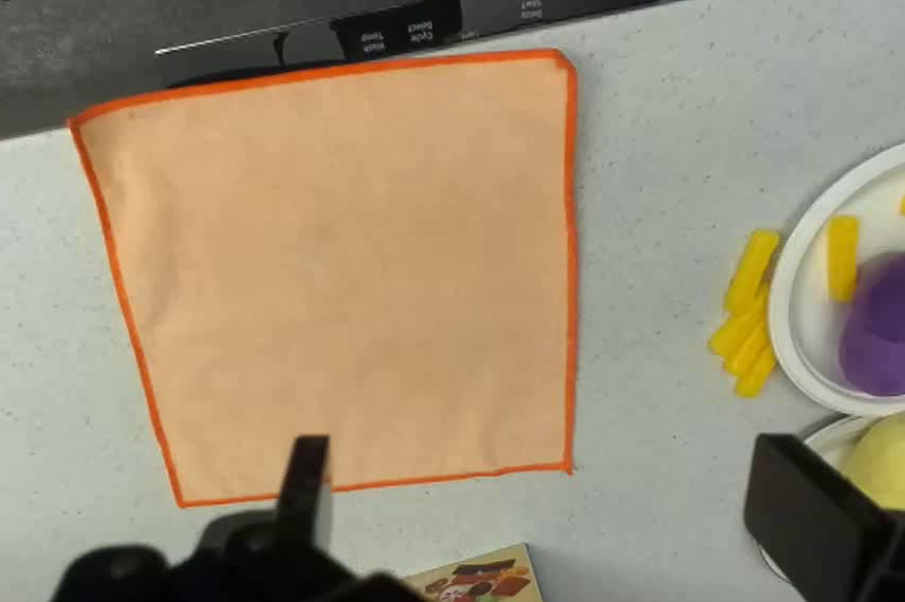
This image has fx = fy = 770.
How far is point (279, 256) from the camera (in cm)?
46.9
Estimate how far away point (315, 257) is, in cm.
47.0
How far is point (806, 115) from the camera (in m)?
0.440
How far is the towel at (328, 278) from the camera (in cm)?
47.1
